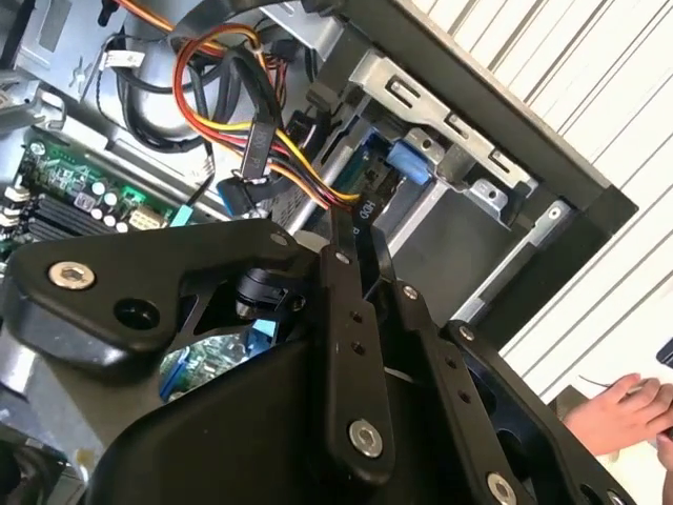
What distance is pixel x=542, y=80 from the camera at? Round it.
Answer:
About 31 cm from the camera.
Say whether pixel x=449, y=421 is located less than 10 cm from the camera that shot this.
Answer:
yes
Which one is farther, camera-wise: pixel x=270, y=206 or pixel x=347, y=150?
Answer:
That would be pixel x=270, y=206.
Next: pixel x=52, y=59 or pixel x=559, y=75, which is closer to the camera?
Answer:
Should be pixel x=52, y=59.
